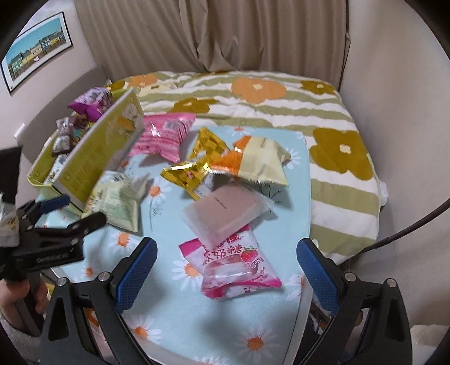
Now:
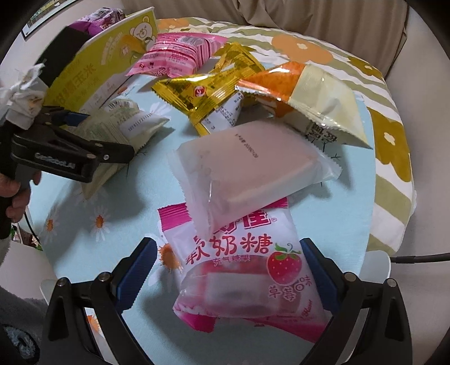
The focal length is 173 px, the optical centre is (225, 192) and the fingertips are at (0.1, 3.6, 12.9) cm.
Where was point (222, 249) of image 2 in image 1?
[219, 255]
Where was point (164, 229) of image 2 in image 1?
[185, 255]
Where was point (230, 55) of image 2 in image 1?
[201, 142]
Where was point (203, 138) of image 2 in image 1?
[197, 202]
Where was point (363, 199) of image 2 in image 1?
[301, 214]
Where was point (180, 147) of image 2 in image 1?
[185, 208]
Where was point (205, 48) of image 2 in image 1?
[182, 128]
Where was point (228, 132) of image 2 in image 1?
[210, 196]
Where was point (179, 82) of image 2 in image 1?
[176, 170]
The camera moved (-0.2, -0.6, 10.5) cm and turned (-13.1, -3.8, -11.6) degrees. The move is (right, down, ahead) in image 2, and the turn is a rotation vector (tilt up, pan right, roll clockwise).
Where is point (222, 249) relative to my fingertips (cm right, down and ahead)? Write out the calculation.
Same point in image 1: (219, 255)
Lens distortion: small
With the camera's turn undone = (219, 255) rotated by (13.1, 3.8, 11.6) degrees = (222, 212)
Disparity in y = 212 - 249 = -37 px
Pixels from centre = 212 - 192 = 20 px
Depth = (focal length · move down - pixels from centre · move ahead) / disparity = (173 · (-0.6) - 20 · 10.5) / (-37) = (-103.8 - 210) / (-37) = -313.8 / (-37) = 8.5 cm
Right of the camera = (x - centre x) · depth / focal length = (222 - 225) · 8.5 / 173 = -0.1 cm
Down from the camera = (y - centre y) · depth / focal length = (249 - 192) · 8.5 / 173 = 2.8 cm
From the fingertips = (right, down, depth) - fingertips = (-0.1, 2.8, 8.5) - (0.1, 3.6, 12.9) = (-0.2, -0.8, -4.4) cm
Between the fingers? no
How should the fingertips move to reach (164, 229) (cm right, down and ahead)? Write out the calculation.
Same point in image 1: (185, 255)
Lens distortion: small
With the camera's turn undone = (185, 255) rotated by (13.1, 3.8, 11.6) degrees = (191, 205)
Disparity in x = 191 - 164 = 27 px
Pixels from centre = 191 - 225 = -34 px
Depth = (focal length · move right - pixels from centre · move ahead) / disparity = (173 · (-0.2) - (-34) · 10.5) / 27 = (-34.6 - (-357)) / 27 = 322.4 / 27 = 11.9 cm
Right of the camera ≈ -4.4 cm
Down from the camera ≈ 2.7 cm
From the fingertips = (right, down, depth) - fingertips = (-4.4, 2.7, 11.9) - (0.1, 3.6, 12.9) = (-4.5, -0.9, -1.0) cm
Between the fingers? maybe
